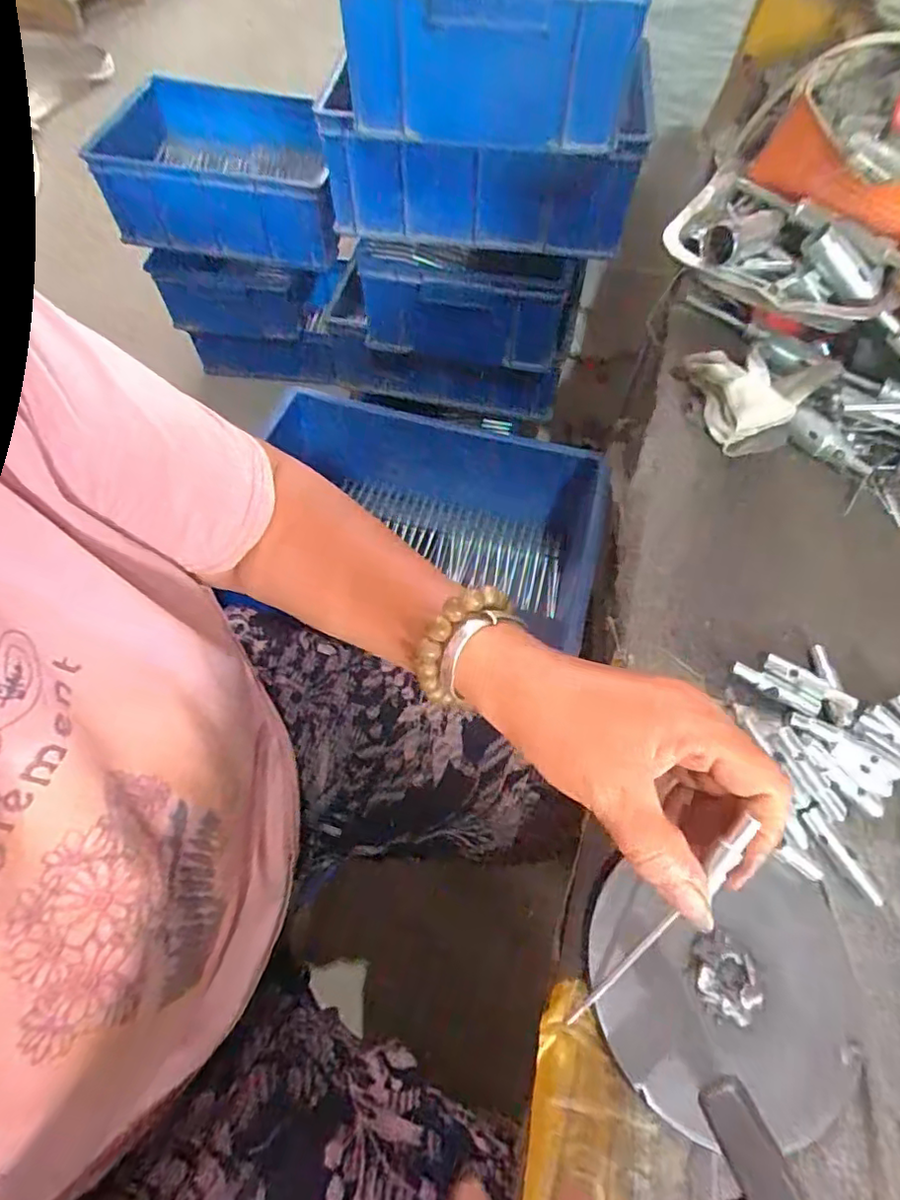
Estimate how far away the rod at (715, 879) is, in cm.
25.6
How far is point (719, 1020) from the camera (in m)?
0.266
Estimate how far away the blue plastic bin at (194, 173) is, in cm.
97.9
